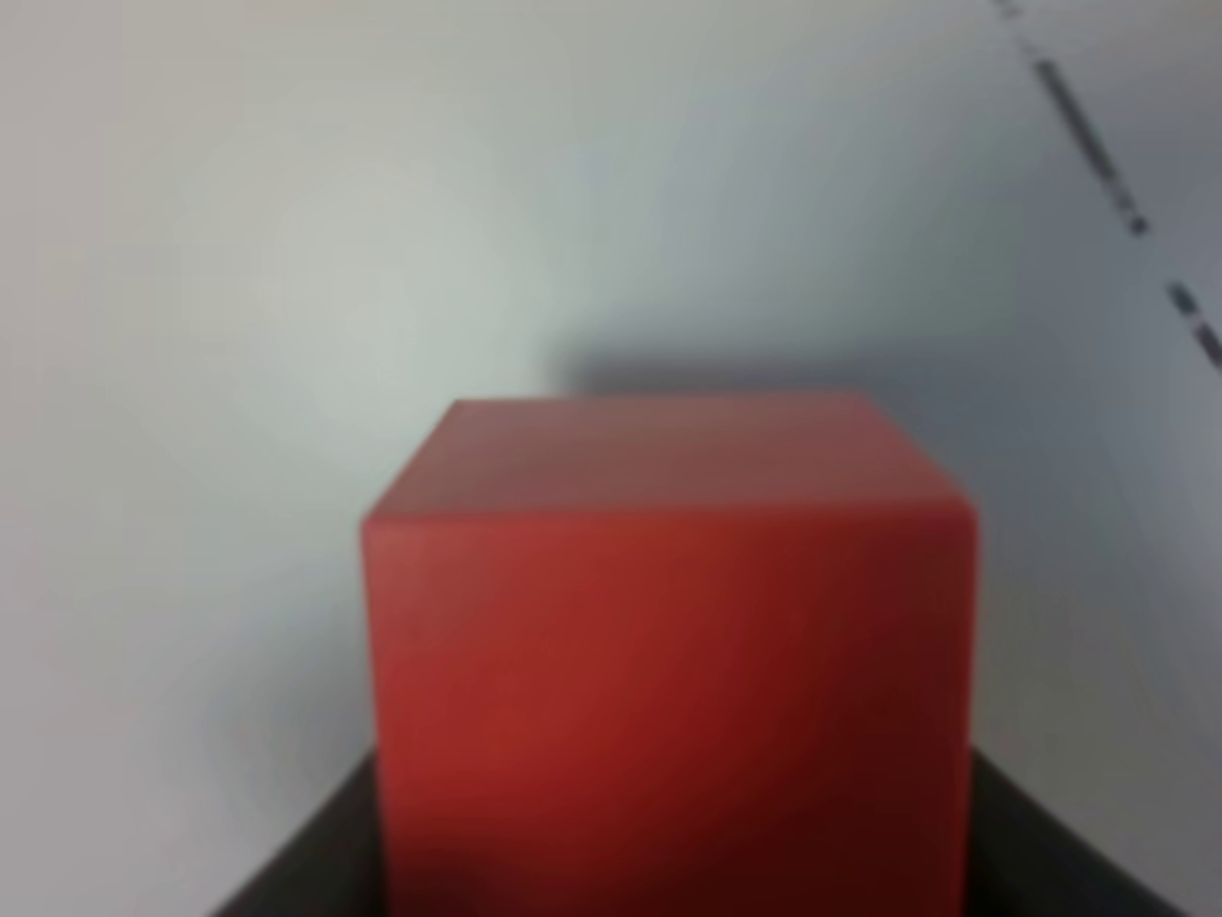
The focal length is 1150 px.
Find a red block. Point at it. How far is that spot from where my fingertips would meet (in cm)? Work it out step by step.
Where the fingertips would meet: pixel (651, 761), depth ~ 12.0 cm
Red block: pixel (669, 648), depth ~ 8.4 cm
Ahead = object depth - fingertip depth = 8.4 - 12.0 = -3.6 cm
Right of the fingertips ~ 0.0 cm
Down from the fingertips ~ -1.7 cm
Distance = sqrt(ahead**2 + right**2 + down**2) = sqrt((-3.6)**2 + 0.0**2 + (-1.7)**2) = 4.0 cm
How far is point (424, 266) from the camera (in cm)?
14.0
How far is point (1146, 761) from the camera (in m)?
0.101
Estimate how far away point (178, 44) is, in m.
0.138
